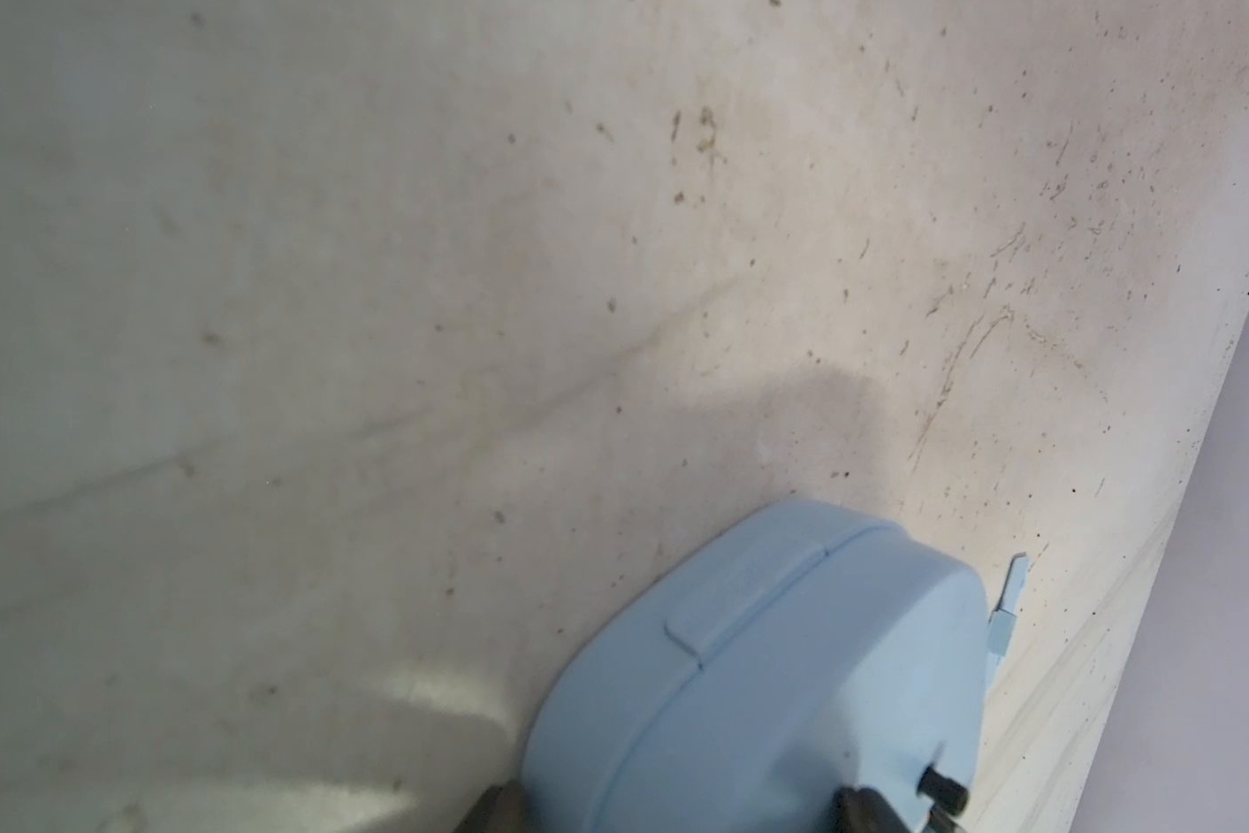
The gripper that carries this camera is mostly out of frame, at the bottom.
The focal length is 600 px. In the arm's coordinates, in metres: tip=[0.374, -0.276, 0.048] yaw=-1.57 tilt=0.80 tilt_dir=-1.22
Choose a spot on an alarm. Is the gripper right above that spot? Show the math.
Alarm: pixel (772, 714)
Going straight down, the gripper lands at: (688, 822)
Error right in the picture ≈ 0.002 m
Error up in the picture ≈ 0.023 m
Picture right, in the arm's axes = (cos(yaw), sin(yaw)) = (cos(-1.57), sin(-1.57)) = (0.001, -1.000)
Picture up, in the arm's axes = (-sin(yaw), cos(yaw)) = (1.000, 0.001)
Move = error right · picture right + error up · picture up = 0.002 · (0.001, -1.000) + 0.023 · (1.000, 0.001) = (0.023, -0.002) m
New position = tip + move = (0.374, -0.276) + (0.023, -0.002) = (0.397, -0.278) m
Length of the move = √(0.023² + (-0.002)²) = 0.023 m
Lined up (within 0.02 m)? 0.023 ≥ 0.02, so no
